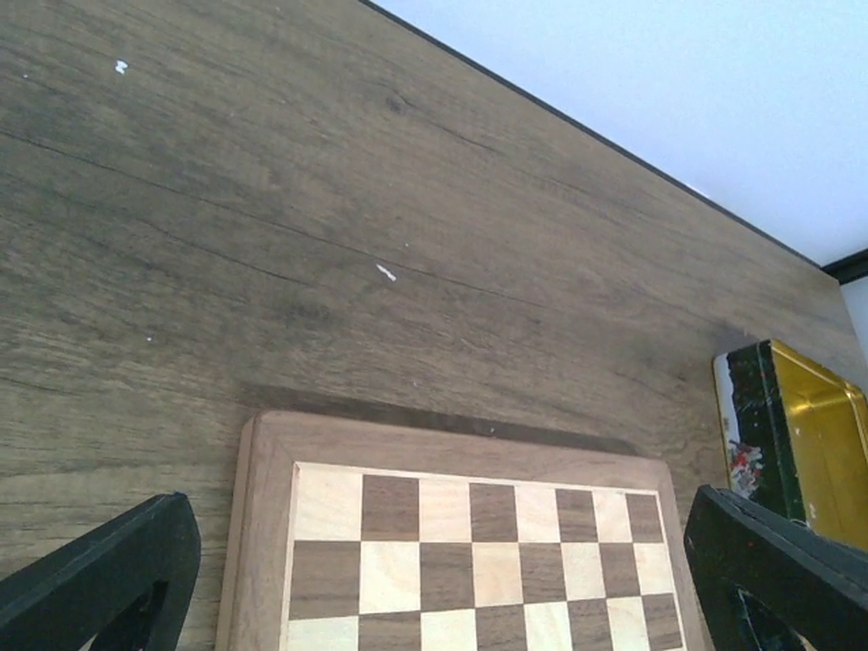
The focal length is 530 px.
Prompt: So if I just push forward from here, do I pass within 5 cm of the board at pixel (x=387, y=549)?
(A) Yes
(B) No
Response: B

Prompt: From the tips of the fingers, how far forward along the approach axis is the board at pixel (x=387, y=549)?
(A) 4.6 cm
(B) 16.2 cm
(C) 7.0 cm
(D) 10.7 cm
Response: D

